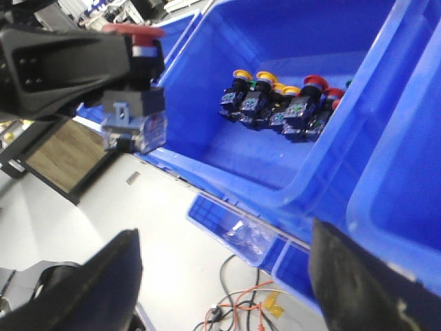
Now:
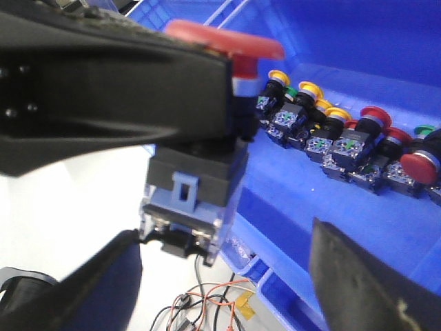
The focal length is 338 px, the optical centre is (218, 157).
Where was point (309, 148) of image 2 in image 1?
[272, 123]
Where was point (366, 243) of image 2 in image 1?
[324, 181]
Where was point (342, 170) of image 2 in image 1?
[298, 131]
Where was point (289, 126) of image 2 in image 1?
[253, 109]
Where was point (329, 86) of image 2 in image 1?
[285, 74]
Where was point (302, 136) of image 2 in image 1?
[266, 115]
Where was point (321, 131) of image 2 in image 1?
[280, 107]
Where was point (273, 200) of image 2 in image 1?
[253, 172]
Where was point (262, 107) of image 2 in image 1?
[231, 101]
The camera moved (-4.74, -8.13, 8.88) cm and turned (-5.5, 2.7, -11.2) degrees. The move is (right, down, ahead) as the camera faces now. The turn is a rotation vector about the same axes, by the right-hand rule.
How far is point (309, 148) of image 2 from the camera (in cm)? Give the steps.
Match in image 1: (272, 123)
Lens distortion: small
Without the rotation = (272, 123) rotated by (5.5, -2.7, 11.2) degrees = (265, 100)
Shift in y = 100 - 148 = -48 px
Pixels from centre = 100 - 157 = -57 px
Depth = (focal length · move down - pixels from centre · move ahead) / shift = (338 · (-8.13) - (-57) · 8.88) / (-48) = (-2747.94 - (-506.16)) / (-48) = -2241.78 / (-48) = 46.7 cm
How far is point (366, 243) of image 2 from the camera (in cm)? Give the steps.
Match in image 1: (324, 181)
Lens distortion: small
Without the rotation = (324, 181) rotated by (5.5, -2.7, 11.2) degrees = (303, 167)
Shift in y = 167 - 243 = -76 px
Pixels from centre = 167 - 157 = 10 px
Depth = (focal length · move down - pixels from centre · move ahead) / shift = (338 · (-8.13) - 10 · 8.88) / (-76) = (-2747.94 - 88.8) / (-76) = -2836.74 / (-76) = 37.3 cm
